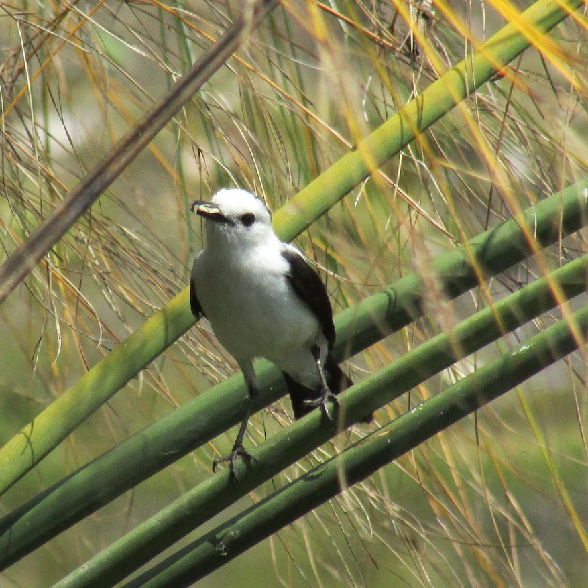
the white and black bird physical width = 4.5 centimetres
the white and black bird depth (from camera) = 49.6 centimetres
